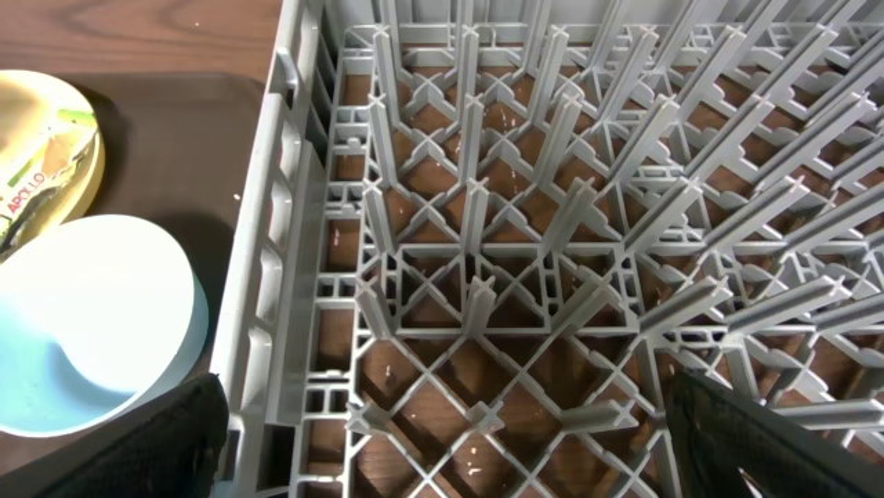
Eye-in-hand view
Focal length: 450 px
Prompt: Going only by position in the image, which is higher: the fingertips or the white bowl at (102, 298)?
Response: The white bowl at (102, 298).

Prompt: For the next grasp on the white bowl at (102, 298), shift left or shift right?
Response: Left.

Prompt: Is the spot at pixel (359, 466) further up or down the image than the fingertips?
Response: Down.

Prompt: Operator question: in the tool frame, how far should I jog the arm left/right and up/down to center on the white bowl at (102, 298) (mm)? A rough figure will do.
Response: 212 mm left / 74 mm down.

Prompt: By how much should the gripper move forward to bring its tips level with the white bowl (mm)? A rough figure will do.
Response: 167 mm.

